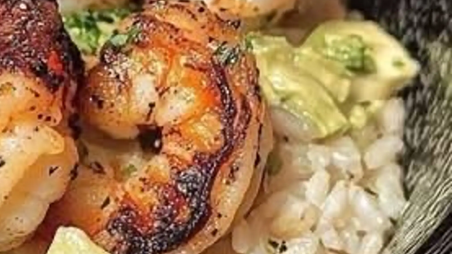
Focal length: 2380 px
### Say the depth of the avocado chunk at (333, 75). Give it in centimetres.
Approximately 45.5 centimetres

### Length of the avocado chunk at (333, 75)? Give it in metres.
Approximately 0.030 metres

